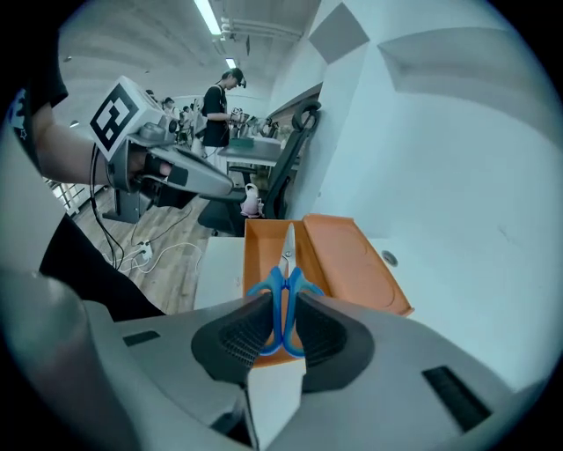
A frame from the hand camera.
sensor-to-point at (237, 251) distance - 0.287 m
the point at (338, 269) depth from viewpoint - 0.215 m
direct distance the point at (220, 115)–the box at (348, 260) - 1.783 m
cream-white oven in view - no
